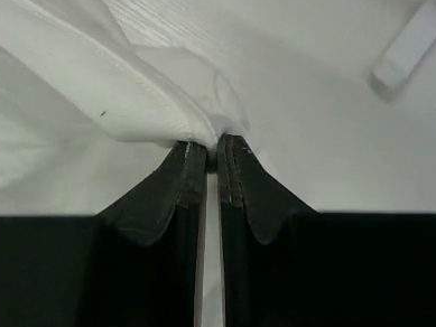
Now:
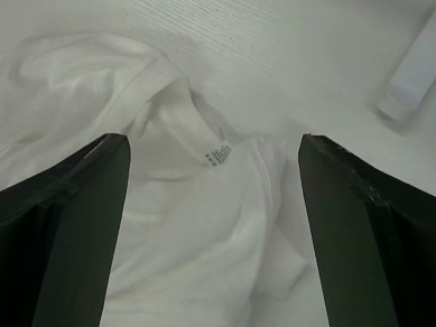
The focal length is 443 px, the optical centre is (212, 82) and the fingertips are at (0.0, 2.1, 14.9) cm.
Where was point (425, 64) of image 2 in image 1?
[415, 43]
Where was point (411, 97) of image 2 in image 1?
[402, 70]
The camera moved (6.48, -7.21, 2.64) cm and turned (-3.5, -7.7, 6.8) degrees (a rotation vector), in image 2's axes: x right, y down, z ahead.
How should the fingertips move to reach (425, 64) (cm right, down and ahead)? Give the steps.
In image 1: (415, 43)
Lens distortion: small
With the camera's turn undone = (415, 43) rotated by (3.5, 7.7, -6.8) degrees = (486, -18)
Disparity in y = -18 − 64 = -82 px
Pixels from centre = -18 − 82 = -100 px
Depth = (focal length × move down − pixels from centre × move ahead) / disparity = (443 × (-7.21) − (-100) × 2.64) / (-82) = (-3194.03 − (-264)) / (-82) = -2930.03 / (-82) = 35.7 cm
Right of the camera = (x − centre x) × depth / focal length = (425 − 212) × 35.7 / 443 = 17.2 cm
Down from the camera = (y − centre y) × depth / focal length = (64 − 82) × 35.7 / 443 = -1.5 cm
Offset = (right, down, depth) − fingertips = (17.2, -1.5, 35.7) − (0.0, 2.1, 14.9) = (17.2, -3.6, 20.8) cm
Between the fingers? no
